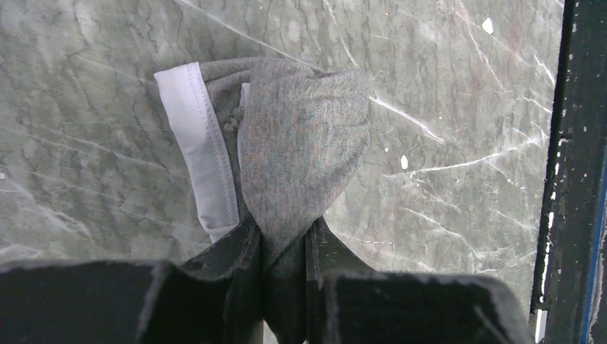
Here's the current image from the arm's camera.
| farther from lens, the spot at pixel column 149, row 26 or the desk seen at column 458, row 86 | The desk seen at column 458, row 86 |
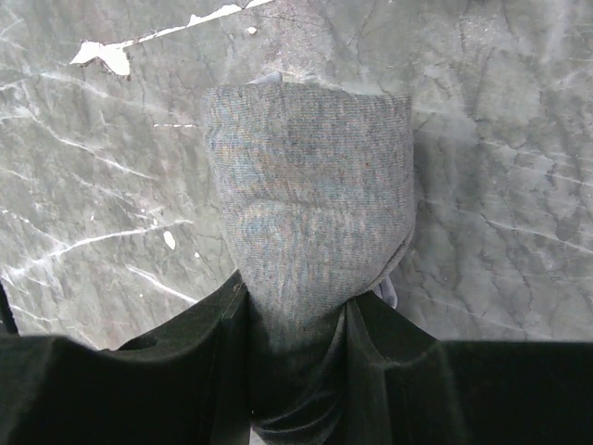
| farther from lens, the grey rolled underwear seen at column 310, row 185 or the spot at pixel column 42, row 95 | The spot at pixel column 42, row 95 |
